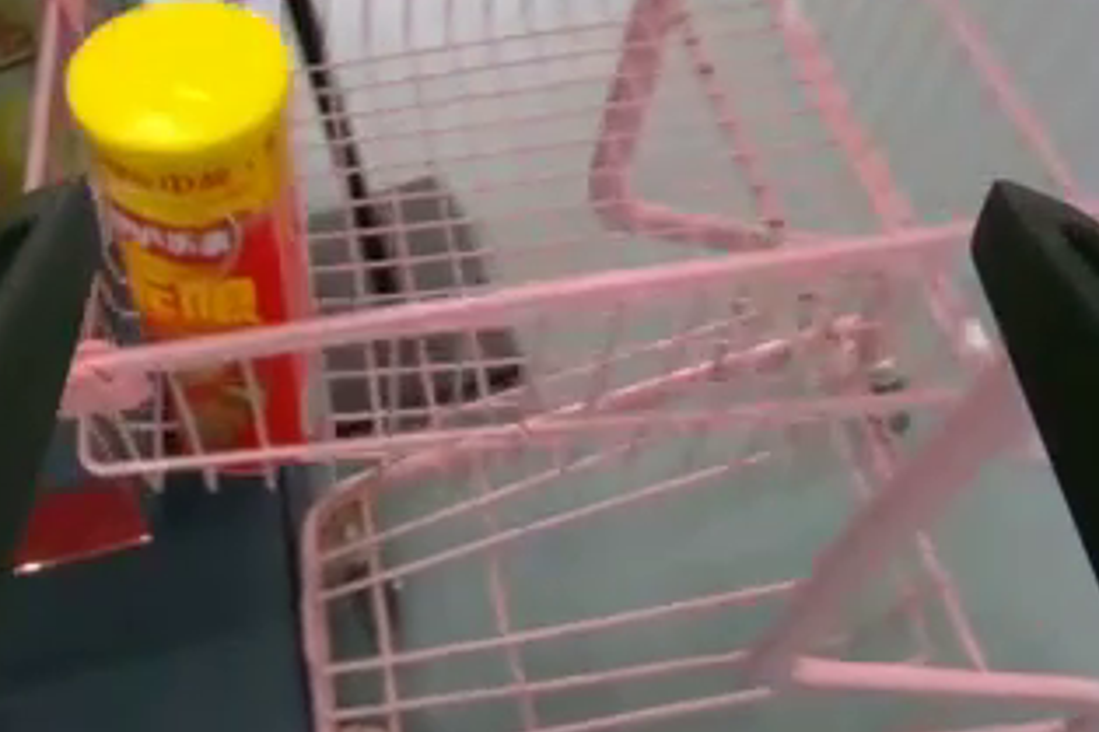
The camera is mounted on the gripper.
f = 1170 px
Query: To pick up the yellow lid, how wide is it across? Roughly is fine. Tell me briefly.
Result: The estimated width of the yellow lid is 0.07 metres.
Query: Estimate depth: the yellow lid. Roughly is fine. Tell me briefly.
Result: From where the picture was taken, the yellow lid is about 0.37 metres away.
